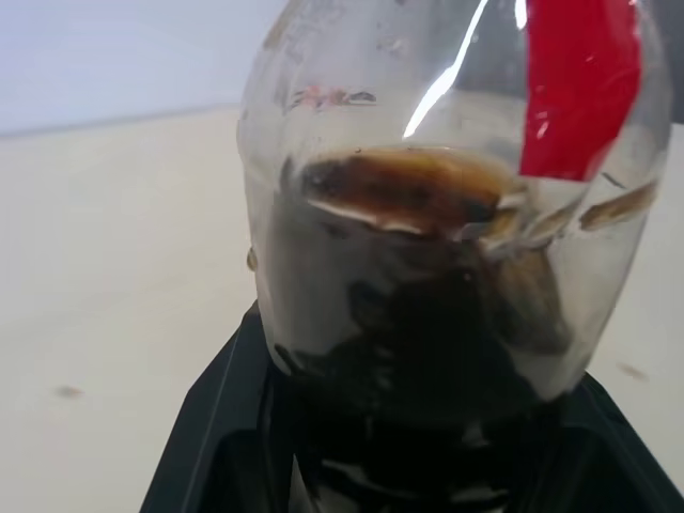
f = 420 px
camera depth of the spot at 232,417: 6.1 cm
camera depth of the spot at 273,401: 6.6 cm
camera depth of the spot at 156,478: 5.7 cm
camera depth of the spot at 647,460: 6.3 cm
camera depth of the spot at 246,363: 6.8 cm
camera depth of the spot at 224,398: 6.3 cm
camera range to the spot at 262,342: 7.1 cm
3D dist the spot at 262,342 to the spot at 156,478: 2.5 cm
